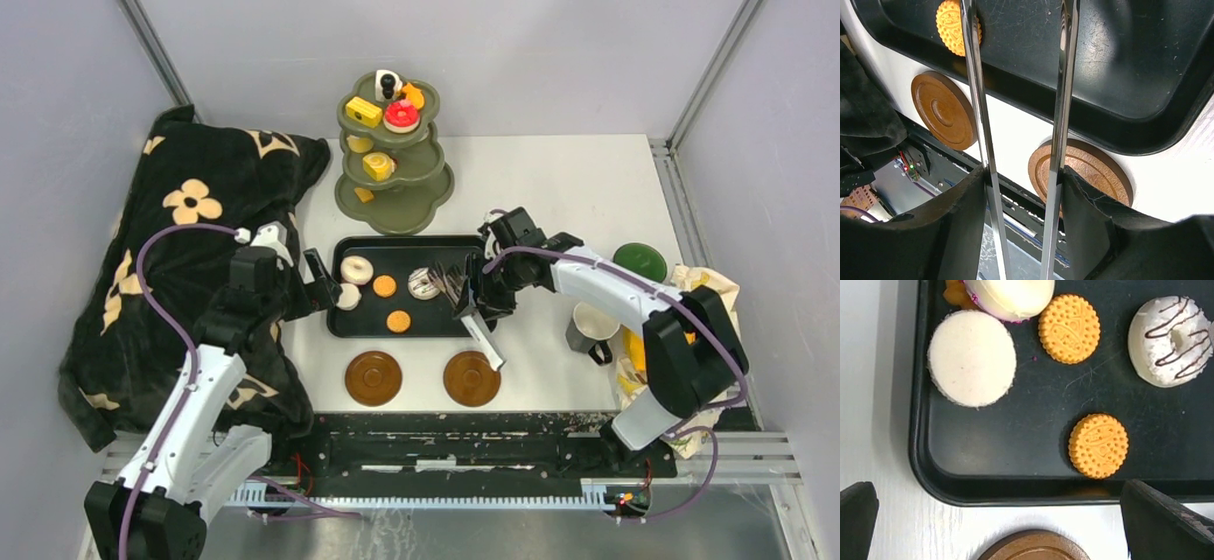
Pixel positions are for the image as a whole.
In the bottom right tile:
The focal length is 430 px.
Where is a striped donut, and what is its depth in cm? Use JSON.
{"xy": [1169, 342], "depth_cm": 31.2}
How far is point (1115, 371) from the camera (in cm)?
33.2
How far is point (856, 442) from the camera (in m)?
0.265
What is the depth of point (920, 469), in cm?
25.8
